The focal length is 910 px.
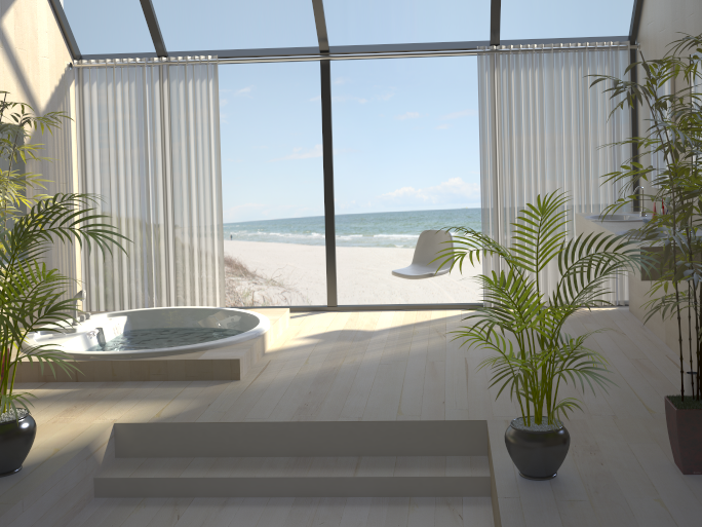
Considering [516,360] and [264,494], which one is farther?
[264,494]

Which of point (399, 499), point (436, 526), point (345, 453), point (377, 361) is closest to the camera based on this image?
point (436, 526)

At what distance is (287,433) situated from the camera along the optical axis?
455 cm

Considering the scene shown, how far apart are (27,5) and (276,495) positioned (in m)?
4.25

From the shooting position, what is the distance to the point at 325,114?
732 cm

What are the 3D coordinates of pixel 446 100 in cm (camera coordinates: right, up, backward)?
(185, 314, -1726)

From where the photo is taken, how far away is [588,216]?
6.51 meters

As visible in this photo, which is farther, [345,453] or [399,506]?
[345,453]

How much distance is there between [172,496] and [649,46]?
15.0 feet

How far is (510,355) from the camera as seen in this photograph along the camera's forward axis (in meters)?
3.60

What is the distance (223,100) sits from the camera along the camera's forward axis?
56.0ft

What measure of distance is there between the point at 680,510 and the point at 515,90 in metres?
4.36

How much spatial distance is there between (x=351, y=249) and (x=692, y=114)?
14522mm

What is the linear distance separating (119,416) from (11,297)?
1118 millimetres

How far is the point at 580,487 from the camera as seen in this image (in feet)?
11.7

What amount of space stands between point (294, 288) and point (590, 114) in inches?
444

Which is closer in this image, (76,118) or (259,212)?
(76,118)

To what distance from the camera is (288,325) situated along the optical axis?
697 centimetres

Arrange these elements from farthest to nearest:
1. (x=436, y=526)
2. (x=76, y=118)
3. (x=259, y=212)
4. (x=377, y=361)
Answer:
(x=259, y=212)
(x=76, y=118)
(x=377, y=361)
(x=436, y=526)

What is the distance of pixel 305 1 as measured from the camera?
1712cm

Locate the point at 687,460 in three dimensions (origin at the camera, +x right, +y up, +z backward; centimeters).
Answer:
(132, -77, -362)

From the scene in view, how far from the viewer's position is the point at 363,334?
6.55 metres

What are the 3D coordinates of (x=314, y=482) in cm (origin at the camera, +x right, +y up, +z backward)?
(-16, -99, -428)
